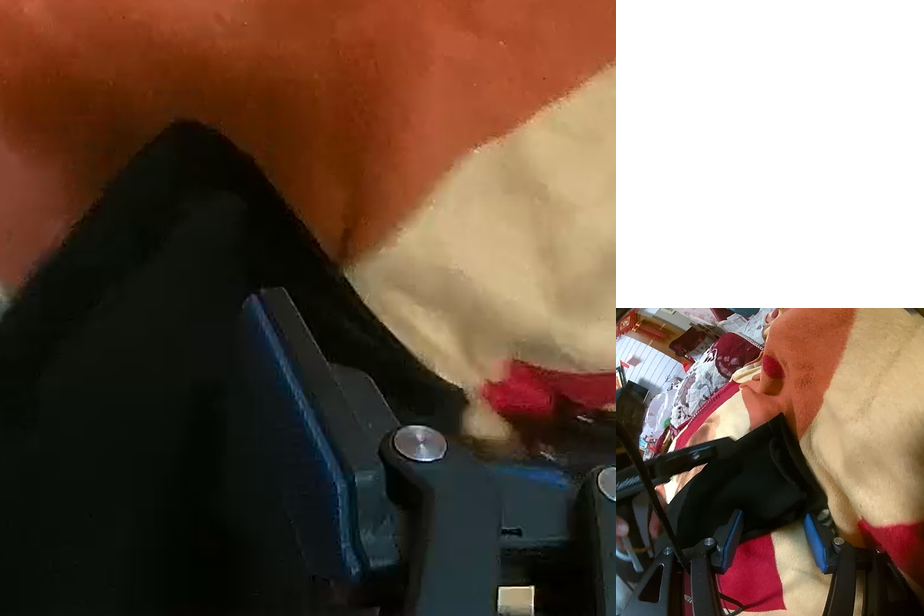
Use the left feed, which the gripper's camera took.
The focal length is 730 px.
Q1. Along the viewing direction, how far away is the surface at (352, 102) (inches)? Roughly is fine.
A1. 6 in.

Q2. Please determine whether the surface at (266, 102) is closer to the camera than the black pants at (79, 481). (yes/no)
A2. No.

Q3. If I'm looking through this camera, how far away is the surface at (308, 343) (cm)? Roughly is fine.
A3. 11 cm.

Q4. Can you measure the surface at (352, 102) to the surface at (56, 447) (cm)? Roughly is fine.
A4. 10 cm.

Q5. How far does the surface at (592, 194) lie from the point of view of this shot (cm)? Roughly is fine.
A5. 18 cm.

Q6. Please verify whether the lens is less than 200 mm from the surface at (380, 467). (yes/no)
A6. Yes.

